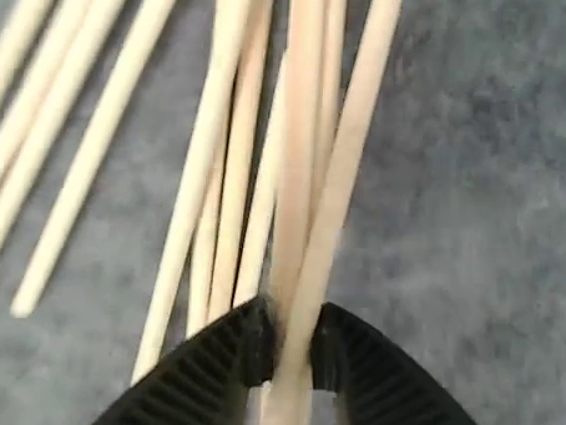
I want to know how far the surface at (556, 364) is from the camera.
Approx. 17.3 centimetres.
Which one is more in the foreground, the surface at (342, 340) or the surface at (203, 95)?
The surface at (342, 340).
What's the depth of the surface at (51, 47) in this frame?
Approx. 14.1 centimetres.
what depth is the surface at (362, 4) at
Approx. 14.0 centimetres.
